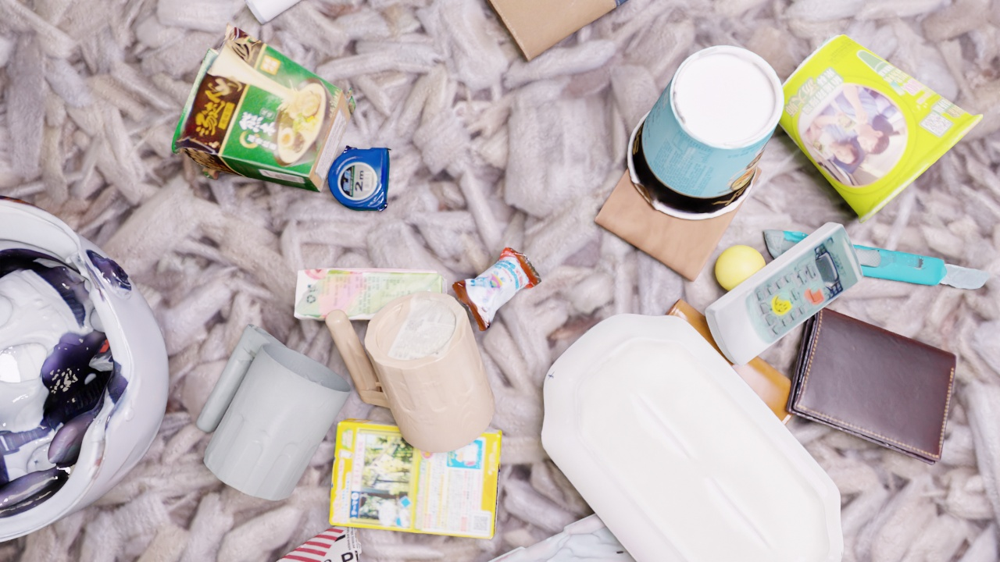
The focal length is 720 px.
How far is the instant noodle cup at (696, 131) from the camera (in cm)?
55.4
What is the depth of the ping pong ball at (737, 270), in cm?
59.7
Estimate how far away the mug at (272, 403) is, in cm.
60.4
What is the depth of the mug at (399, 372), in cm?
57.0
